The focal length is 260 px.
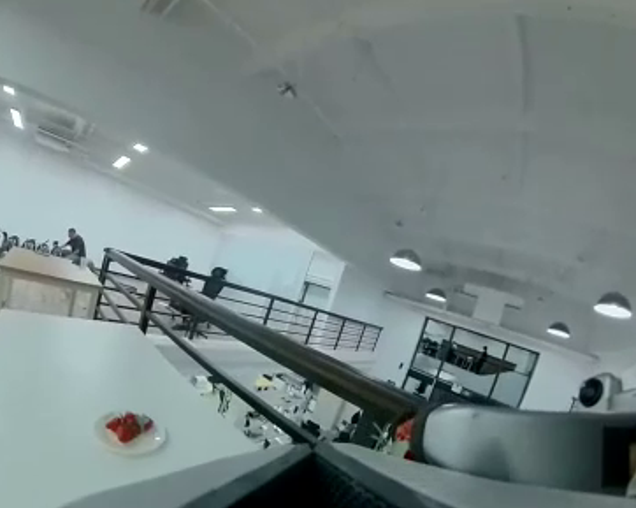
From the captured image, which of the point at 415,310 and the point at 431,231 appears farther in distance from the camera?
the point at 415,310

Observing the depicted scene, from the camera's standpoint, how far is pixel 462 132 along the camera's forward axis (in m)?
3.119

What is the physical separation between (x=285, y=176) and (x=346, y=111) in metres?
1.221

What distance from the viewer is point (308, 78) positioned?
3.099 meters

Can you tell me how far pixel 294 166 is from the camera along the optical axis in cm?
392.1

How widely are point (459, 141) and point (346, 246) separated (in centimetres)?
287.2

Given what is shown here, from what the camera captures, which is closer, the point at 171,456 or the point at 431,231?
the point at 171,456

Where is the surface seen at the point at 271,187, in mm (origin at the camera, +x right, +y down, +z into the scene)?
(-655, -965, 3828)

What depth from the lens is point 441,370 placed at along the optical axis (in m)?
6.063

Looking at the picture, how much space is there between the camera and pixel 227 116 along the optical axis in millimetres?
3042

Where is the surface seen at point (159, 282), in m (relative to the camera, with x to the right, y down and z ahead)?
(-0.841, 0.120, 1.280)

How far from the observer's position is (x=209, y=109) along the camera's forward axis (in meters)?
2.879

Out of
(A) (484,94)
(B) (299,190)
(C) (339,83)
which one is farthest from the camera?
(B) (299,190)

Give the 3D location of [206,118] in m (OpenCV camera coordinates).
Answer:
(-1.243, -1.596, 2.886)

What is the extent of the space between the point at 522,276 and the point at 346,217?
14.355 ft

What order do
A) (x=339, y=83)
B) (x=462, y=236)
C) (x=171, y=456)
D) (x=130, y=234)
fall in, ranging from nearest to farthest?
(x=171, y=456)
(x=339, y=83)
(x=462, y=236)
(x=130, y=234)

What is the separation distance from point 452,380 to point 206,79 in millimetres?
7667

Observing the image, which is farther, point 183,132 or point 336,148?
point 336,148

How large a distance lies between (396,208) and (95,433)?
5267 mm

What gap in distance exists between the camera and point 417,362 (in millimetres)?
6349

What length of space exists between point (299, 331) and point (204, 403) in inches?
192.52

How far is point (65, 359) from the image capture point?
556 mm

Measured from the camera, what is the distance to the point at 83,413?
38.7 centimetres
